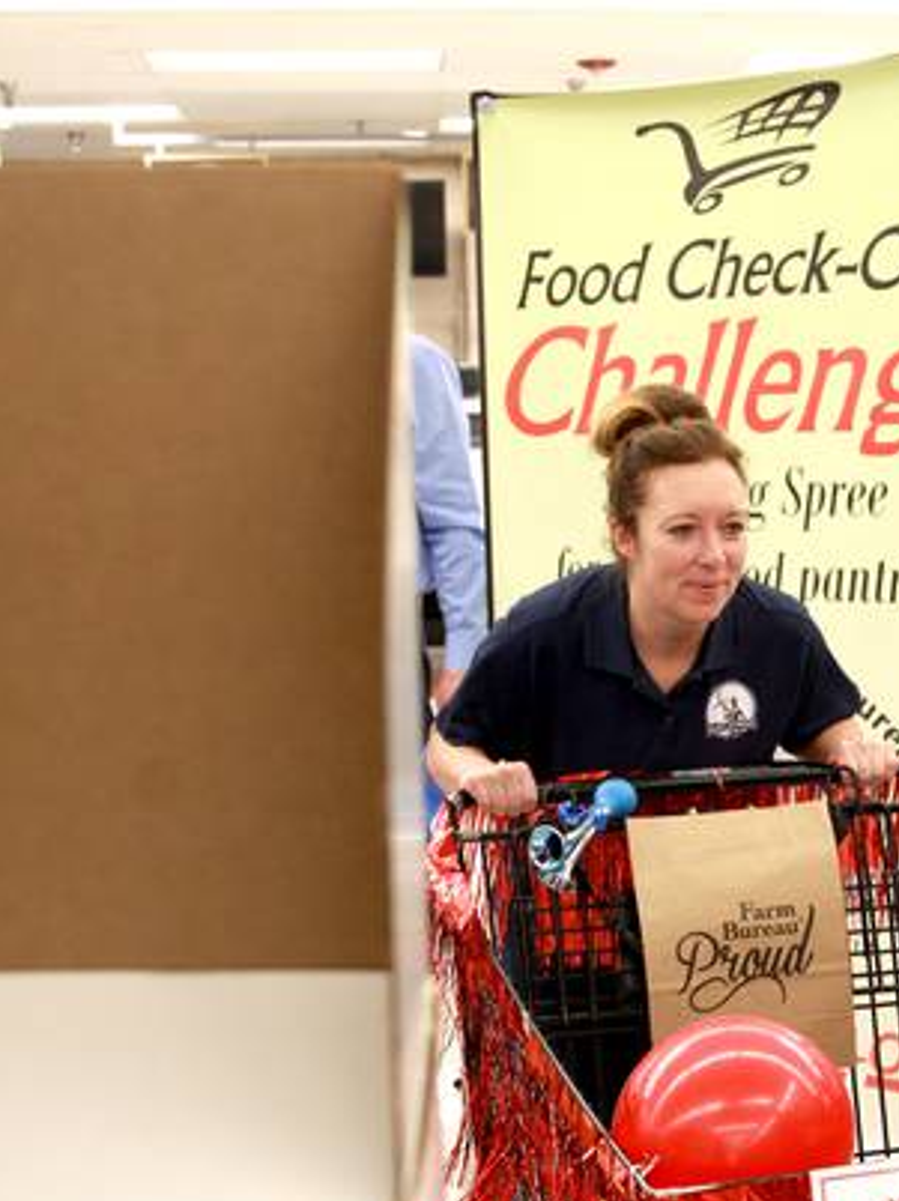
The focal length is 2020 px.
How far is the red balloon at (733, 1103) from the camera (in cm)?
194.6
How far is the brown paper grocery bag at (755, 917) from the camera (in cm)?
234.0
